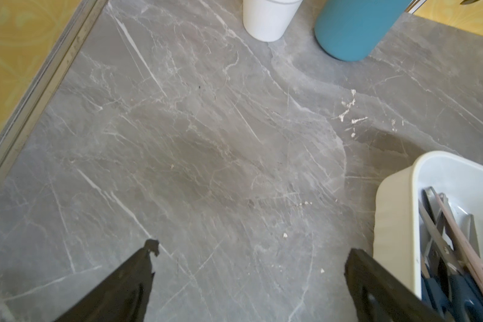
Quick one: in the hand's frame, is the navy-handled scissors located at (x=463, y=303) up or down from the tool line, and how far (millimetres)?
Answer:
121 mm down.
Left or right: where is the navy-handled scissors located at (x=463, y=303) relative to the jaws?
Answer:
Right.
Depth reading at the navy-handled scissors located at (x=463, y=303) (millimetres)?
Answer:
189 mm.
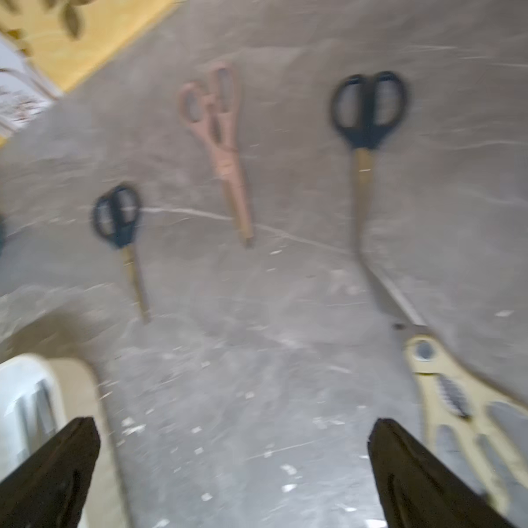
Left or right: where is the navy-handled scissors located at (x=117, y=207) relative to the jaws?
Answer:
Left.
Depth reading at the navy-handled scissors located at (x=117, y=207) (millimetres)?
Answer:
361 mm.
